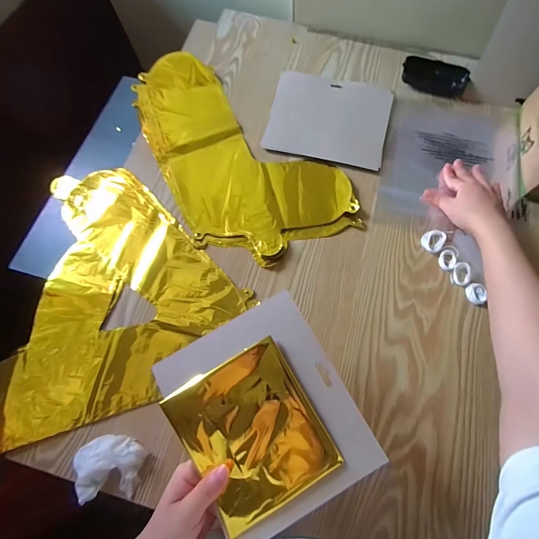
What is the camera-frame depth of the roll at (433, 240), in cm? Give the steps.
Edge pixels: (420, 241), (446, 241)
Physical span across the line of sight: about 3.9 cm
Apparent span = 446 - 420 = 26 px
Focal length: about 310 px
Distance from the camera = focal length * physical span / apparent span = 310 * 3.9 / 26 = 46.5 cm
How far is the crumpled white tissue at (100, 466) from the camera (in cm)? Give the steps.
Edge pixels: (72, 461), (144, 461)
Physical span across the line of sight: about 8.2 cm
Apparent span = 144 - 72 = 72 px
Distance from the camera = focal length * physical span / apparent span = 310 * 8.2 / 72 = 35.3 cm
